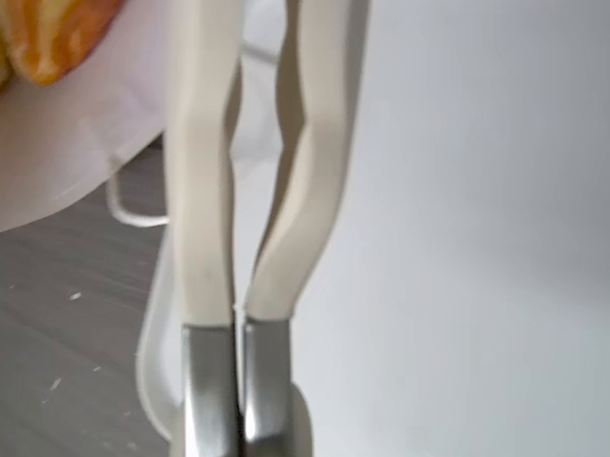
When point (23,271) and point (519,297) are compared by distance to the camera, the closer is point (519,297).
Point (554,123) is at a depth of 202 millimeters.
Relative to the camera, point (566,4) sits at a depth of 206 millimeters.
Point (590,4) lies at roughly 202 millimeters from the camera.
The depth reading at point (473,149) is 214 millimeters.
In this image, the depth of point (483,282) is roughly 205 millimeters.
